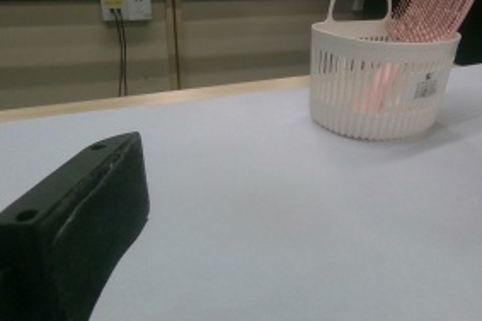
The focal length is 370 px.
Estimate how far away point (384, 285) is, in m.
0.21
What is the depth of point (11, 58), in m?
1.24
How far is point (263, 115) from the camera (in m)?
0.41
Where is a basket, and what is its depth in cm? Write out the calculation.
Location: (378, 77)
Edge pixels: (312, 40), (446, 77)
Size in the image = √((446 − 312)² + (77 − 40)²) = 139 px
Actual size ≈ 13.7 cm
Distance = focal length × actual size / size in the image = 370 × 13.7 / 139 = 36.5 cm
